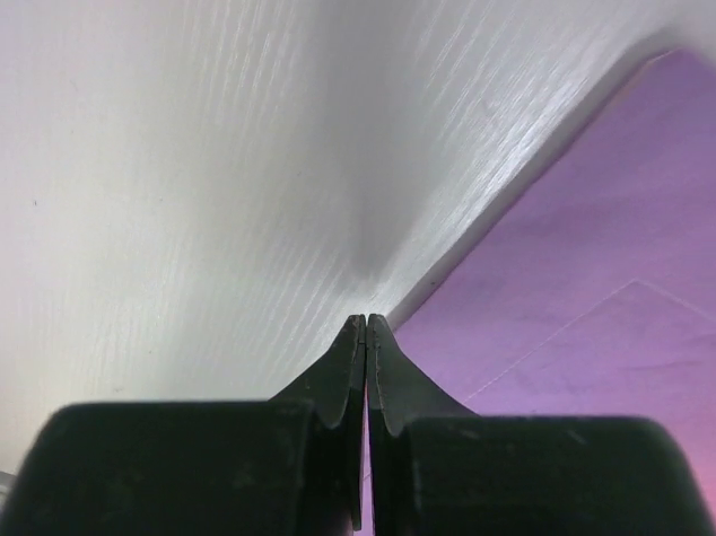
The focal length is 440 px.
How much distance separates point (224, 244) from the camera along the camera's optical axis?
15.2 centimetres

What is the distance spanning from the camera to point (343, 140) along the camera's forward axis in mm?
122

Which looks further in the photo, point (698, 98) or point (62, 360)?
point (62, 360)

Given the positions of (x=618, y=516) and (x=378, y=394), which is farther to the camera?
(x=378, y=394)

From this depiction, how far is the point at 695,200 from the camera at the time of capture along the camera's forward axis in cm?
11.7

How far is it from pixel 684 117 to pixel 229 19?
0.373 ft

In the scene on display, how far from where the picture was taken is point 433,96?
111 millimetres

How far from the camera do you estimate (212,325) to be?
0.18 meters

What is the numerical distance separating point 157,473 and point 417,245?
0.381 feet

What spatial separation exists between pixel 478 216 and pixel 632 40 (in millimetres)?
55

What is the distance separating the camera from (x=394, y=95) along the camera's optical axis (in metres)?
0.11

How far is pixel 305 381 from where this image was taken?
90 millimetres

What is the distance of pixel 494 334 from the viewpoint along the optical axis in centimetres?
15.9

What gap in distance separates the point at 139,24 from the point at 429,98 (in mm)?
76

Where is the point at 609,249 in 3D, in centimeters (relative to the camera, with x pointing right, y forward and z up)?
(7.5, 13.1, 0.5)

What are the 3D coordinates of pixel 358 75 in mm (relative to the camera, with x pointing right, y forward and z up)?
(0, 111, 49)

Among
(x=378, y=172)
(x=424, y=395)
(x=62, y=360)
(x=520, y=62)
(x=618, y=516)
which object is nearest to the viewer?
(x=618, y=516)

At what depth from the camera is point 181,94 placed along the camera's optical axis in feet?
0.40

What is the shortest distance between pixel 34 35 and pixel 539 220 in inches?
5.80

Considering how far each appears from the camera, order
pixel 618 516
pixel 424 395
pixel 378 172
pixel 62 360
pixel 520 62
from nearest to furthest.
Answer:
pixel 618 516 → pixel 424 395 → pixel 520 62 → pixel 378 172 → pixel 62 360

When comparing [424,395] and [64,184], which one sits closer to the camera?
[424,395]

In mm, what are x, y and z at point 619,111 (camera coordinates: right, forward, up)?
(64, 107, 39)

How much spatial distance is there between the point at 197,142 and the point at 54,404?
196 mm
